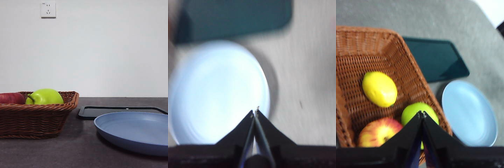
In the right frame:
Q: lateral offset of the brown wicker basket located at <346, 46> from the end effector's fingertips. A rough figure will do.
For the brown wicker basket located at <346, 46>: 16 cm left.

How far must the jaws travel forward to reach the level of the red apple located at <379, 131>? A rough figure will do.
The red apple located at <379, 131>: 8 cm.

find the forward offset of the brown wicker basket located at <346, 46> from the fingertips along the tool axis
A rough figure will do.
Around 23 cm forward.

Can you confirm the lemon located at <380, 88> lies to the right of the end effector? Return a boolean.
False

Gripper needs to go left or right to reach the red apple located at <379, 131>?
Left!

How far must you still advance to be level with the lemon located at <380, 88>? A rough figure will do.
The lemon located at <380, 88>: 15 cm.

